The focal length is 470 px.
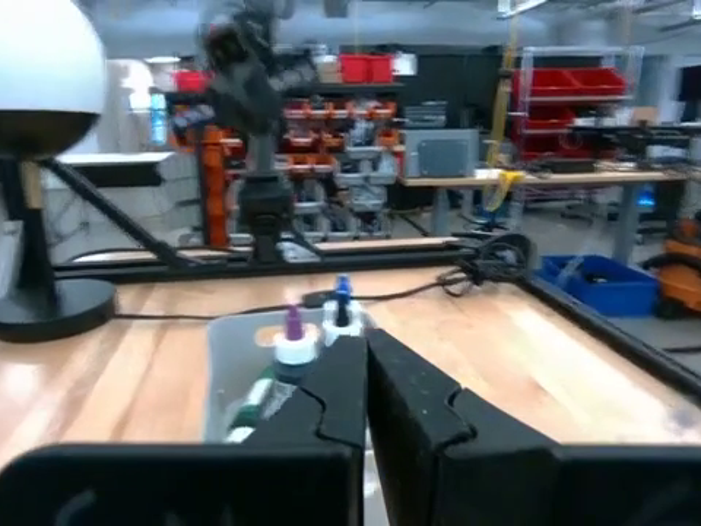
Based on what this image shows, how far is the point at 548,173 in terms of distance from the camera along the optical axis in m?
2.51

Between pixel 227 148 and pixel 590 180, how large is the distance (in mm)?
1804

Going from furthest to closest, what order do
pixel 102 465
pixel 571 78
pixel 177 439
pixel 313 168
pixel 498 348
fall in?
pixel 571 78, pixel 313 168, pixel 498 348, pixel 177 439, pixel 102 465

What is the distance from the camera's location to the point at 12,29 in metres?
0.45

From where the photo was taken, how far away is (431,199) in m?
2.63

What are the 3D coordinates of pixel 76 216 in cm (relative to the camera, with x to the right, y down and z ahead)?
(-214.6, -36.1, 357.7)

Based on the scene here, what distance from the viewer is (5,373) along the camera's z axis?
1.513ft

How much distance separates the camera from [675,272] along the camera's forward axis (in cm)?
251.9

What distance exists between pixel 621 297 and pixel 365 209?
4.531ft

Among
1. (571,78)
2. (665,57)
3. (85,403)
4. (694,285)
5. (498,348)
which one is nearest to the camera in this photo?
(85,403)

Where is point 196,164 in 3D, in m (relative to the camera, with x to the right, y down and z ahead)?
(-0.816, -0.521, 2.466)

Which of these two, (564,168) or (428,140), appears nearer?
(428,140)

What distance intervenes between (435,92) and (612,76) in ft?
4.49

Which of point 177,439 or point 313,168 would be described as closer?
point 177,439

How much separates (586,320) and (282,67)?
17.92 inches

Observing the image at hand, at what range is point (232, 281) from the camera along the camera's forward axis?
0.72m

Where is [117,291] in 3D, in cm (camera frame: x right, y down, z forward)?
(-34.4, 4.2, 67.9)

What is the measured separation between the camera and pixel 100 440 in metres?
0.37

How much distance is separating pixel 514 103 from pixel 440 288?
11.796ft

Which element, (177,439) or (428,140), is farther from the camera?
(428,140)

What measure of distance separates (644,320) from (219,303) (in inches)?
100.65

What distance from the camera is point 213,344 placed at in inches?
15.38

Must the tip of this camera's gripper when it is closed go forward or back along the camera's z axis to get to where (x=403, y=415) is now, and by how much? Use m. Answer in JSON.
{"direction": "back", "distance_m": 0.035}

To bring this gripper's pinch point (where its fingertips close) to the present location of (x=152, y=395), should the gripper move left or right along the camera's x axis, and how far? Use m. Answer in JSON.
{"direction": "left", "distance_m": 0.188}

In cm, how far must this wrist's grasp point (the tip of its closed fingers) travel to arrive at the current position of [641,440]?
37.5

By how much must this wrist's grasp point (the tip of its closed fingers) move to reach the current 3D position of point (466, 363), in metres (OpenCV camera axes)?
(0.115, 0.083, 0.386)

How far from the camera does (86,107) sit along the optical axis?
520mm
